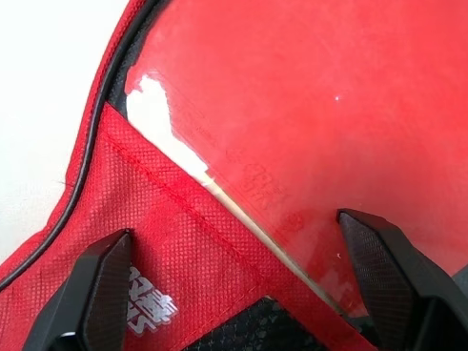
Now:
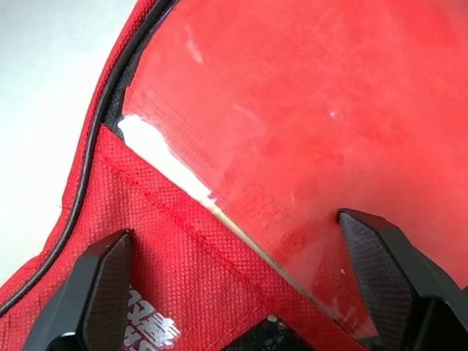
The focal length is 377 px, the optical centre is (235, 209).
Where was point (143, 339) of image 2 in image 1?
[141, 314]
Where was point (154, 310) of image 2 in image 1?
[153, 287]
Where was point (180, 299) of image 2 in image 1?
[178, 278]
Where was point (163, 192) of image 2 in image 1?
[164, 171]
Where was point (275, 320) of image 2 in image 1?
[271, 300]
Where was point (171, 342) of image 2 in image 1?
[168, 318]
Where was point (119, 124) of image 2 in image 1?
[123, 102]
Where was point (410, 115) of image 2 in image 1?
[417, 103]
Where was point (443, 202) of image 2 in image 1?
[446, 191]
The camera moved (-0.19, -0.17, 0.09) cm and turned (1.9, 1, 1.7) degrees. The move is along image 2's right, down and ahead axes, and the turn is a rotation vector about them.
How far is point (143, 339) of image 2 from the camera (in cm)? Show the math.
Same point in image 1: (141, 314)
Lens distortion: small
Corrected for the turn = (141, 314) rotated by (-1.9, -1, -1.7) degrees = (136, 331)
Shift in y = 331 − 339 = -8 px, too small to triangulate
Depth ≈ 12.8 cm
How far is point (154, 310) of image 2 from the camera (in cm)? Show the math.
Same point in image 1: (153, 287)
Lens distortion: small
Corrected for the turn = (153, 287) rotated by (-1.9, -1, -1.7) degrees = (148, 303)
Shift in y = 303 − 310 = -7 px, too small to triangulate
Depth ≈ 12.9 cm
